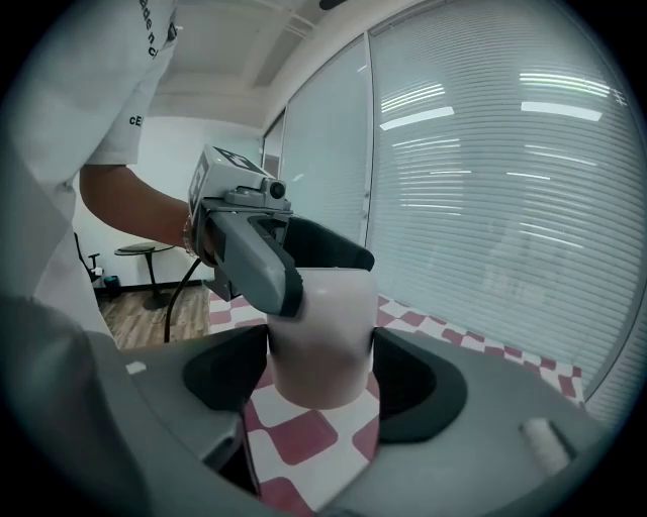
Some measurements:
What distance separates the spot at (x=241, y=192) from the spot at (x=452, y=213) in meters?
0.586
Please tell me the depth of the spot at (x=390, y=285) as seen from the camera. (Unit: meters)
0.603
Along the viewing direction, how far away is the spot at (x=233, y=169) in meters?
0.111
